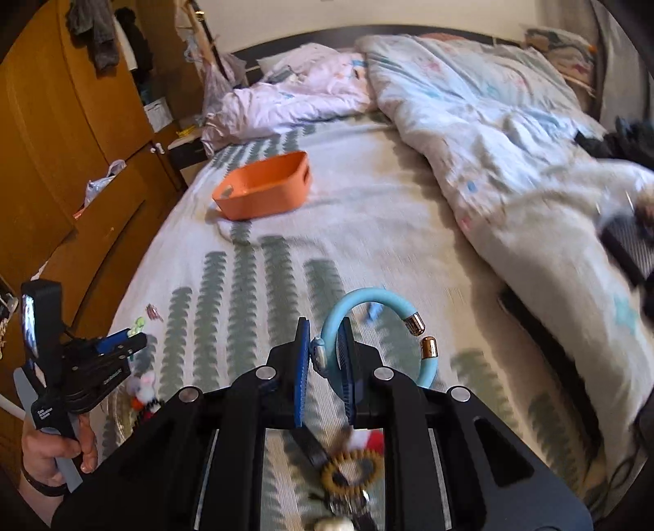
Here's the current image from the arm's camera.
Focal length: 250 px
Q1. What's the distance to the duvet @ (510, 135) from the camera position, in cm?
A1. 46.1

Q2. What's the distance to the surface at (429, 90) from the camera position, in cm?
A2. 70.5

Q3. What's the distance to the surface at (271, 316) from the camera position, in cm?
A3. 32.2

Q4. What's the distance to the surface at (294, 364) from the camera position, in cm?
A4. 8.7

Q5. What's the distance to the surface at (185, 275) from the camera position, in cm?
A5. 41.9

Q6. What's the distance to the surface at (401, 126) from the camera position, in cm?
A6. 59.6

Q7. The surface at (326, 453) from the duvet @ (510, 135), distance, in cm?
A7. 75.0

